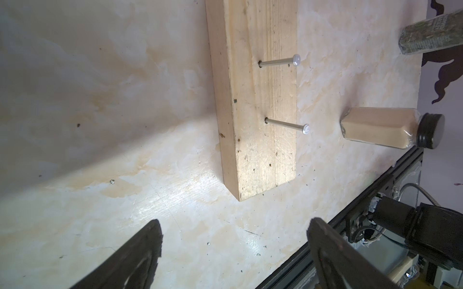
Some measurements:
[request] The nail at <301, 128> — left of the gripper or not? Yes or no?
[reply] No.
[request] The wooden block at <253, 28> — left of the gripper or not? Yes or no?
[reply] No.
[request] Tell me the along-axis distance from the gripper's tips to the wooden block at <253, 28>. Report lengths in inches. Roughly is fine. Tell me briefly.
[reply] 4 in more.
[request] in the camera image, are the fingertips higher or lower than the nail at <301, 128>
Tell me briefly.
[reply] In the camera image, the fingertips appear lower than the nail at <301, 128>.
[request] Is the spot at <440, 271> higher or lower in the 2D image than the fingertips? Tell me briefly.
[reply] The spot at <440, 271> is lower in the 2D image.
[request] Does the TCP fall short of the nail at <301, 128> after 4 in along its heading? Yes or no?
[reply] No.
